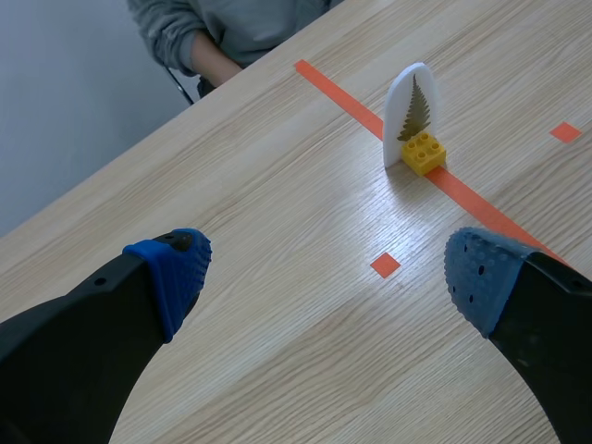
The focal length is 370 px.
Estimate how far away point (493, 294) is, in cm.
9.6
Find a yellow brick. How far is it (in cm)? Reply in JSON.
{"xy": [424, 153], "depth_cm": 36.2}
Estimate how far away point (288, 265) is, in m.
0.38
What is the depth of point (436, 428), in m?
0.27
